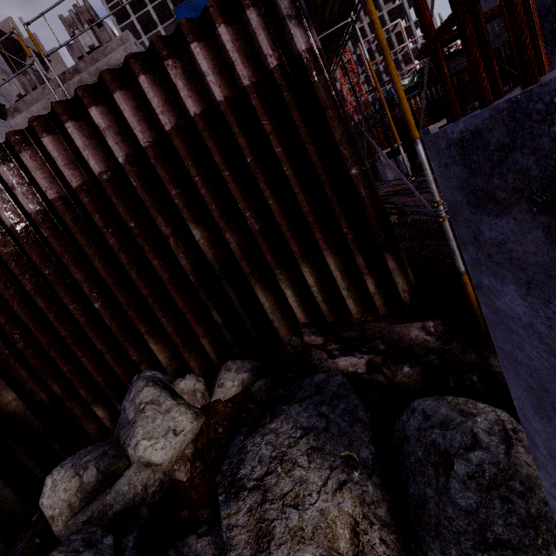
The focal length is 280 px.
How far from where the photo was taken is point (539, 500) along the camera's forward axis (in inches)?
81.3

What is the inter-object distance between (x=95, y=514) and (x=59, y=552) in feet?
2.47

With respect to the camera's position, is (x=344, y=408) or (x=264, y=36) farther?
(x=264, y=36)

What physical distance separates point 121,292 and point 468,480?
5.82m

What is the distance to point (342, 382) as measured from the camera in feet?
12.7

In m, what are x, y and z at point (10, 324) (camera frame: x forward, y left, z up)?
(5.75, 5.51, -0.96)

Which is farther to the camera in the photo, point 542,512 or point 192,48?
point 192,48

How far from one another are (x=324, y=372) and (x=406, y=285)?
259cm

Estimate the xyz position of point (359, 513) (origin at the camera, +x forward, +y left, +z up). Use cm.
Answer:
(238, -70, -201)

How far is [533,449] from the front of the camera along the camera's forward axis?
4.54 ft

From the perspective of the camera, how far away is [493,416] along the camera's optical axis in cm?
249

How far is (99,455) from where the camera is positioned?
3870mm

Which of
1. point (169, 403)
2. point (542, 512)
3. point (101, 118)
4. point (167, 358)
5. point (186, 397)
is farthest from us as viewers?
point (167, 358)

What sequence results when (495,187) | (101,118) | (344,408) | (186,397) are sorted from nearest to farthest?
1. (495,187)
2. (344,408)
3. (186,397)
4. (101,118)

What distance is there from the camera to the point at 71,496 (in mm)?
3619

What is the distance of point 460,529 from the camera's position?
2.17 m

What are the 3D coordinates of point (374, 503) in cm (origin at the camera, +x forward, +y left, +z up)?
(253, -87, -205)

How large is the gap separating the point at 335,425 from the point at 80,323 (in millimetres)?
5348

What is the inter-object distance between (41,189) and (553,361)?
6.92 meters

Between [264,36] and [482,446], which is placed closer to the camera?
[482,446]

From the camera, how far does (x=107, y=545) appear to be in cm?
275

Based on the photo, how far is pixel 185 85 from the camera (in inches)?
182

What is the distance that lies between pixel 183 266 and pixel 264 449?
3.51 meters
